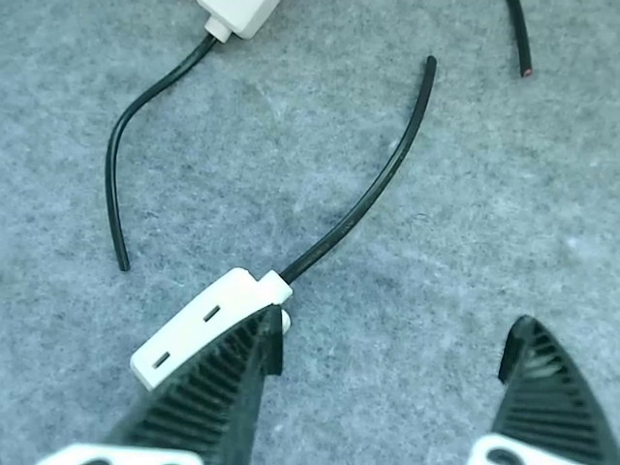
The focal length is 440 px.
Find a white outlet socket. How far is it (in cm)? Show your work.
Location: (205, 326)
Opposite edges: (132, 369), (276, 273)
Size in the image = √((276 − 132)² + (369 − 273)²) = 173 px
True size ≈ 5.7 cm
Distance from the camera = focal length × true size ÷ size in the image = 440 × 5.7 ÷ 173 = 14.5 cm
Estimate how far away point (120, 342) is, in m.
0.169
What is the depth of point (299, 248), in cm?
17.7
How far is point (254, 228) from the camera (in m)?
0.181
